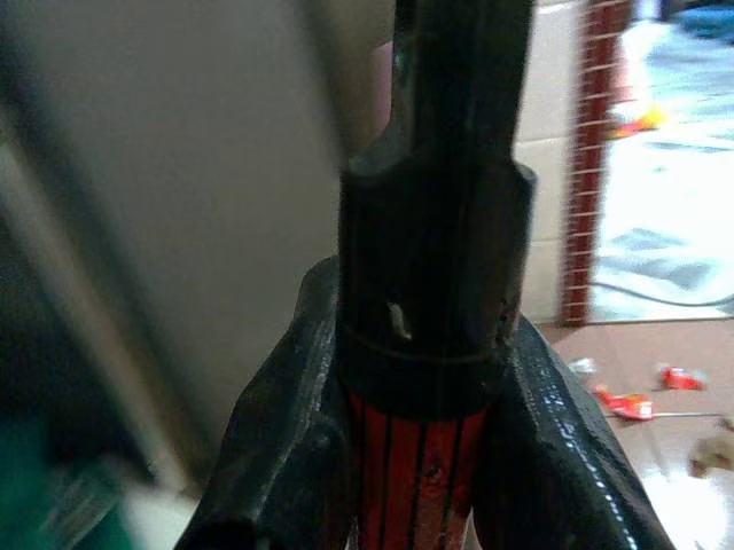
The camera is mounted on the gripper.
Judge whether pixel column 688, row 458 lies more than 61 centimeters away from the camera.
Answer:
yes
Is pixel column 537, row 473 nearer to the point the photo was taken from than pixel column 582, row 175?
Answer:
yes
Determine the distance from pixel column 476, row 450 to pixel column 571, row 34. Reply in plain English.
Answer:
Just about 100.8 centimeters.
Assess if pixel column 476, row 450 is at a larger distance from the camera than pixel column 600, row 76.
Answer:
no
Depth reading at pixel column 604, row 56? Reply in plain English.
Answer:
Estimated at 88.1 centimeters.
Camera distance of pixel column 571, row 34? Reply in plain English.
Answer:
Somewhere near 87.8 centimeters.
